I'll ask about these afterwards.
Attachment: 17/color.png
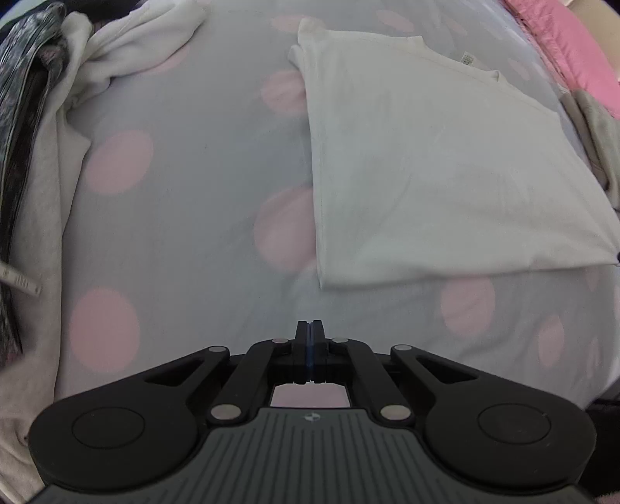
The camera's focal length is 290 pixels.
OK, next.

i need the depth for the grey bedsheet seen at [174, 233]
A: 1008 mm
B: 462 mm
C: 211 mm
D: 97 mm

C

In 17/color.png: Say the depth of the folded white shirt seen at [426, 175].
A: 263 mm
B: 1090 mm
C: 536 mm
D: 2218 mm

A

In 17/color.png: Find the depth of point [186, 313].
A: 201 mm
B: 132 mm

A

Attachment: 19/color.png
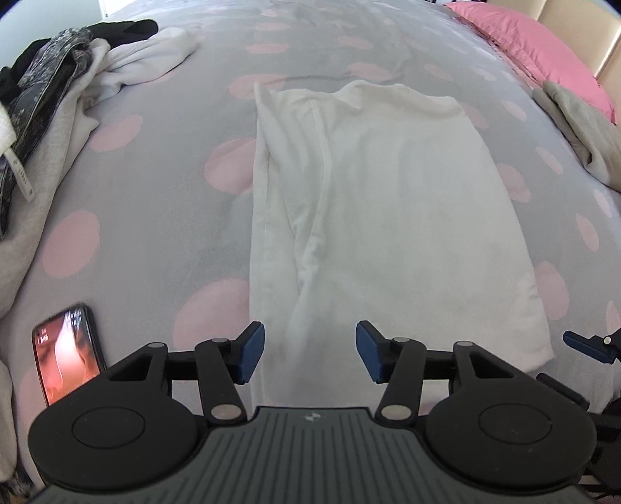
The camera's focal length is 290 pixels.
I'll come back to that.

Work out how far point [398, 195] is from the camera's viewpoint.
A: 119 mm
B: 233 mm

B

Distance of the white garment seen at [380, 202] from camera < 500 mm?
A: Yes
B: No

A

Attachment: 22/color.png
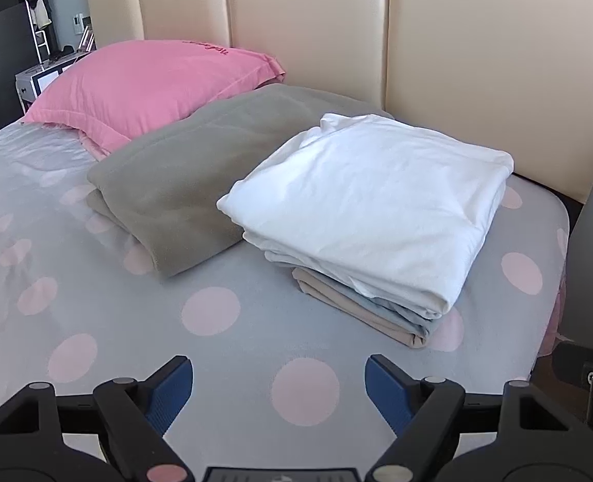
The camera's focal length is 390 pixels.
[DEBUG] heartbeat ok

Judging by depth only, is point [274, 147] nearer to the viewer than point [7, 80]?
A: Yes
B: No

A

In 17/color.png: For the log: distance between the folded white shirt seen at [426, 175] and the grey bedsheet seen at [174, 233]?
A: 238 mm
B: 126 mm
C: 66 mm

A

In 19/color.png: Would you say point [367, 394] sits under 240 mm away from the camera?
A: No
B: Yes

B

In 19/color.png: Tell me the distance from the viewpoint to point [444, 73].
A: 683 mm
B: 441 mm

B

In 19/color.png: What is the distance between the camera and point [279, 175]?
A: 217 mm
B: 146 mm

A

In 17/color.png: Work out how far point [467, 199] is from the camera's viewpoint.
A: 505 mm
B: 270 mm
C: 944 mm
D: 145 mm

B

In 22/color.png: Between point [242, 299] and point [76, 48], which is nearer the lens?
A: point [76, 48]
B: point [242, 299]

B

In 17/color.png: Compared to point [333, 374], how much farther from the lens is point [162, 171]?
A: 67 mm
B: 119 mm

B

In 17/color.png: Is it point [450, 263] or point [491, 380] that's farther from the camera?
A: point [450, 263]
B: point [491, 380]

A

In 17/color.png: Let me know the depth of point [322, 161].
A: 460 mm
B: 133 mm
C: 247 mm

C

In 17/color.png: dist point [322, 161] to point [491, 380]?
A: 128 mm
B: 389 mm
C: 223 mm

C

